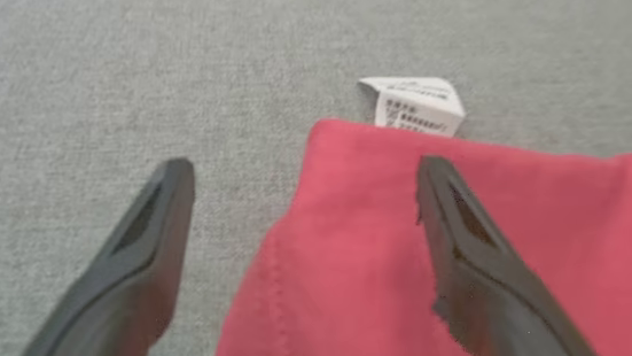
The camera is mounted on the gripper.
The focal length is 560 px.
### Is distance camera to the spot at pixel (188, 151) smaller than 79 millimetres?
No

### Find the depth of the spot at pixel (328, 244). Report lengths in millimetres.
Approx. 129 millimetres

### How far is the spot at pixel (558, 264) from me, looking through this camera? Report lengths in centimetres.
Approx. 13.8 centimetres

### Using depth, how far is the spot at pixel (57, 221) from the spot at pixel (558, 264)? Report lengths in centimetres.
Approx. 12.0 centimetres

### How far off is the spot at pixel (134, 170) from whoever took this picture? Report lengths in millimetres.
Approx. 147 millimetres

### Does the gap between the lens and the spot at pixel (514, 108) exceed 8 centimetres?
Yes

